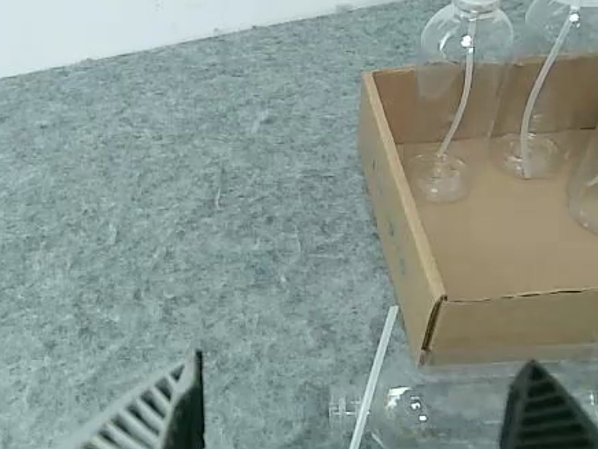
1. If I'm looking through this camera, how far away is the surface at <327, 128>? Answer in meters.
0.424
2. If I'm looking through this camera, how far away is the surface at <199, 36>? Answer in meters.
0.533
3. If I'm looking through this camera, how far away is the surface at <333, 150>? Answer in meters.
0.407
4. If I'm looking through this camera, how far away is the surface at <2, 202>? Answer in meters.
0.383
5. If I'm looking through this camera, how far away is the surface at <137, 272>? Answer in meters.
0.339
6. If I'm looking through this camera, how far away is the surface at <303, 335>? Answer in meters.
0.305
